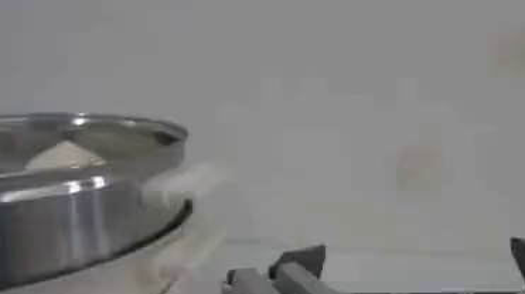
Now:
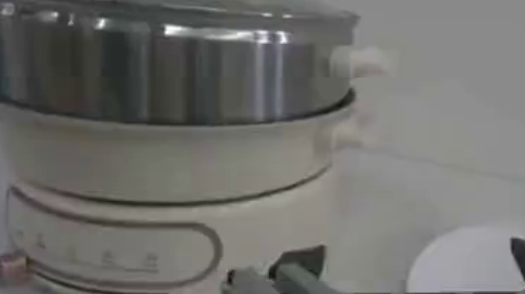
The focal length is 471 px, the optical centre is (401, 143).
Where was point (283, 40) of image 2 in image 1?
[99, 184]
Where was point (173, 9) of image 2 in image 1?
out of view
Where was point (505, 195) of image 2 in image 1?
[387, 266]
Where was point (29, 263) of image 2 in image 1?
out of view
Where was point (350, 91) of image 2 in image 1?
[186, 205]
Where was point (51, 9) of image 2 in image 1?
out of view
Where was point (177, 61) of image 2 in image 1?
out of view
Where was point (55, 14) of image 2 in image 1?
out of view
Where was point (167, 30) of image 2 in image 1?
out of view
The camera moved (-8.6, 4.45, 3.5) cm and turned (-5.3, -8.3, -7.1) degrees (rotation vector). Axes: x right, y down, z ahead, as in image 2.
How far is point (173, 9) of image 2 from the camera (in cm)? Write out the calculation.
Match in image 1: out of view, so can't triangulate
Estimated depth ≈ 28.2 cm
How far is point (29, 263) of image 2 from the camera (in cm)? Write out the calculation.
Match in image 1: out of view, so can't triangulate
Estimated depth ≈ 33.2 cm
